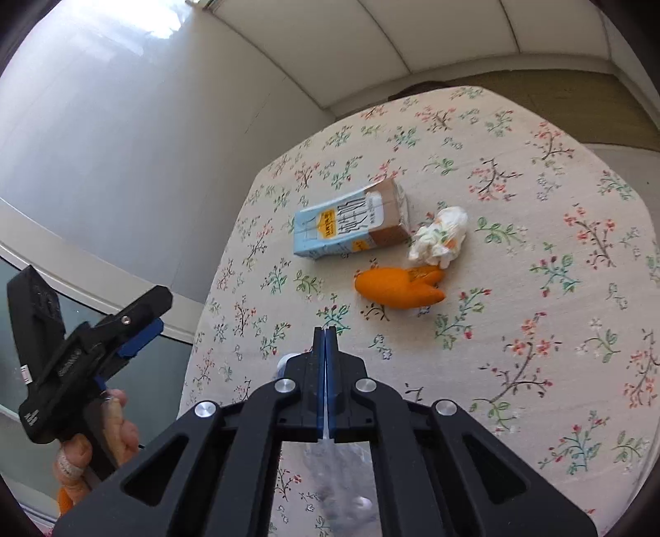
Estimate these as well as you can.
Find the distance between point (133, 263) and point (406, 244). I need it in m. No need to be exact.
0.53 m
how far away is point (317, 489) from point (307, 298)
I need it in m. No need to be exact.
0.20 m
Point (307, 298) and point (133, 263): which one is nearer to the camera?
Point (307, 298)
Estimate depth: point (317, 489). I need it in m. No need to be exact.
0.17 m
